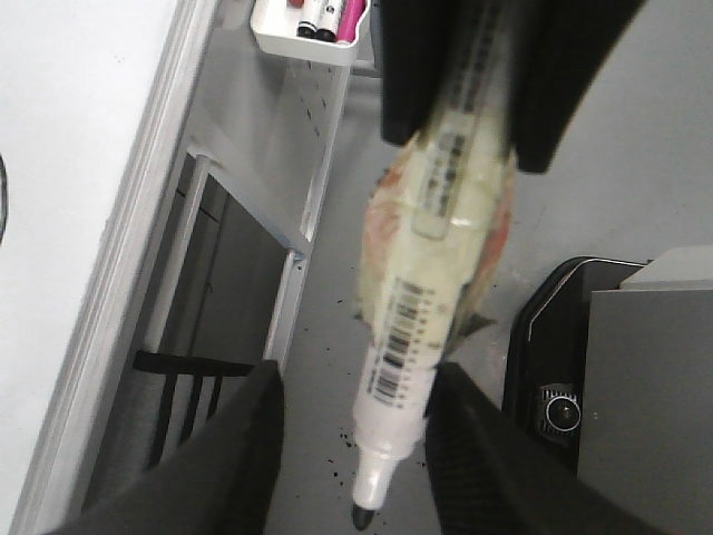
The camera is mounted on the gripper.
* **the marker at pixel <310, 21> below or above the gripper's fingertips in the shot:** above
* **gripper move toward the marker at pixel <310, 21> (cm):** left: 3 / up: 8 / forward: 37
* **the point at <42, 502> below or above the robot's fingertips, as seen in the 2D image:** below
